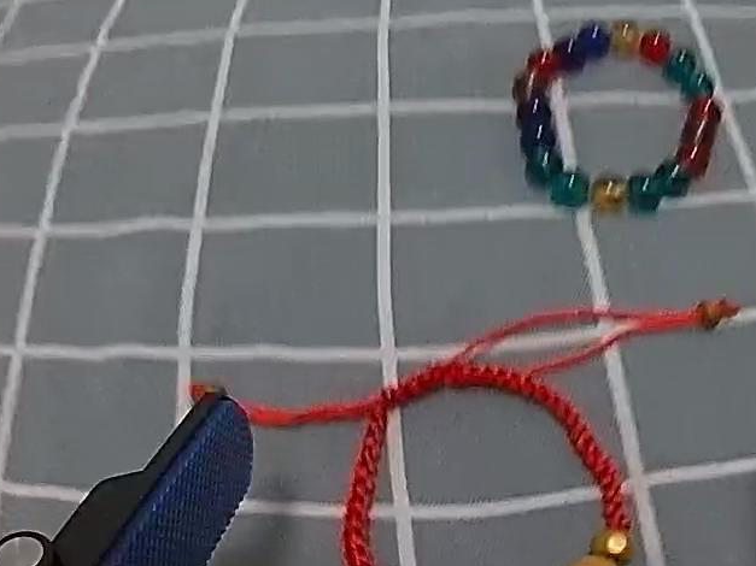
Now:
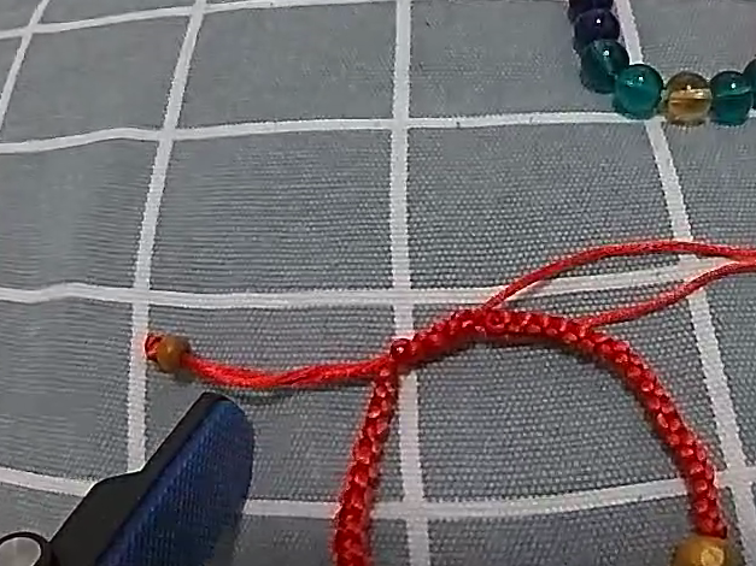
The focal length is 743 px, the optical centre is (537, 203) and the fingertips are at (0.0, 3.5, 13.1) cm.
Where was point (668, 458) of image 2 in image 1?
[587, 471]
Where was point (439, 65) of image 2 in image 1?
[413, 168]
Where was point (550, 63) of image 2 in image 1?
[501, 165]
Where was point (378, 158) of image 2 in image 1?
[367, 244]
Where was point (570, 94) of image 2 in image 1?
[517, 191]
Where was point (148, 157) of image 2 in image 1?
[183, 242]
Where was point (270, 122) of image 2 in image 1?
[280, 214]
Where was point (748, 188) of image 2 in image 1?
[655, 264]
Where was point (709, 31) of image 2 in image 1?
[631, 135]
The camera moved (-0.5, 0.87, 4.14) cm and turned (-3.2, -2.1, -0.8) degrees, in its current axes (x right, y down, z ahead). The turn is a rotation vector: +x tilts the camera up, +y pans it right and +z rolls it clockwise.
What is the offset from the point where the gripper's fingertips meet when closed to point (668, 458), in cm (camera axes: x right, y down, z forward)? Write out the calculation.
Match in image 1: (587, 471)
Lens distortion: large, but it mostly cancels out here
Without the rotation = (587, 471) rotated by (3.2, 2.1, 0.8) degrees = (610, 427)
Shift in x = 610 - 668 = -58 px
Pixels from centre = 610 - 537 = 73 px
Depth = (focal length * move right - pixels from centre * move ahead) / shift = (743 * (-0.5) - 73 * 4.14) / (-58) = (-371.5 - 302.22) / (-58) = -673.72 / (-58) = 11.6 cm
Right of the camera: about 2.2 cm
Down from the camera: about 4.2 cm
From the fingertips = (right, down, depth) - fingertips = (2.2, 4.2, 11.6) - (0.0, 3.5, 13.1) = (2.2, 0.7, -1.5) cm
Between the fingers? maybe
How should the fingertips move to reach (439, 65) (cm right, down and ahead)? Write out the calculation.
Match in image 1: (413, 168)
Lens distortion: small
Without the rotation = (413, 168) rotated by (3.2, 2.1, 0.8) degrees = (441, 125)
Shift in y = 125 - 65 = 60 px
Pixels from centre = 125 - 203 = -78 px
Depth = (focal length * move down - pixels from centre * move ahead) / shift = (743 * 0.87 - (-78) * 4.14) / 60 = (646.41 - (-322.92)) / 60 = 969.33 / 60 = 16.2 cm
Right of the camera = (x - centre x) * depth / focal length = (439 - 537) * 16.2 / 743 = -2.1 cm
Down from the camera = (y - centre y) * depth / focal length = (65 - 203) * 16.2 / 743 = -3.0 cm
From the fingertips = (right, down, depth) - fingertips = (-2.1, -3.0, 16.2) - (0.0, 3.5, 13.1) = (-2.1, -6.5, 3.1) cm
Between the fingers? no
